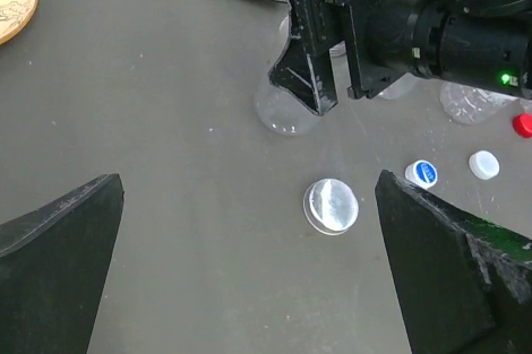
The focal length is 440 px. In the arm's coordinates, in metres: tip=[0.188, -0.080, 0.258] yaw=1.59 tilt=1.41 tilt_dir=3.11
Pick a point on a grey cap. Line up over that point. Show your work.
Grey cap: pixel (331, 201)
Spot straight below the gripper: (163, 299)
Offset right in the image ≈ 0.151 m
Offset up in the image ≈ 0.094 m
Image right, in the arm's axes = (cos(yaw), sin(yaw)) = (cos(1.59), sin(1.59)) = (-0.019, 1.000)
Image up, in the arm's axes = (-sin(yaw), cos(yaw)) = (-1.000, -0.019)
Move = offset right * image right + offset up * image up = 0.151 * (-0.019, 1.000) + 0.094 * (-1.000, -0.019) = (-0.097, 0.149) m
New position = tip + move = (0.188, -0.080) + (-0.097, 0.149) = (0.091, 0.069) m
Distance to move = sqrt((-0.097)^2 + 0.149^2) = 0.178 m
Lined up before the move (within 0.02 m)? 0.178 >= 0.02, so no
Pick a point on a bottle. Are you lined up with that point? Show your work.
Bottle: pixel (282, 113)
Spot straight below the gripper: (163, 299)
Offset right in the image ≈ 0.099 m
Offset up in the image ≈ 0.176 m
Image right, in the arm's axes = (cos(yaw), sin(yaw)) = (cos(1.59), sin(1.59)) = (-0.019, 1.000)
Image up, in the arm's axes = (-sin(yaw), cos(yaw)) = (-1.000, -0.019)
Move = offset right * image right + offset up * image up = 0.099 * (-0.019, 1.000) + 0.176 * (-1.000, -0.019) = (-0.178, 0.096) m
New position = tip + move = (0.188, -0.080) + (-0.178, 0.096) = (0.010, 0.016) m
Distance to move = sqrt((-0.178)^2 + 0.096^2) = 0.202 m
Lined up (within 0.02 m)? 0.202 >= 0.02, so no
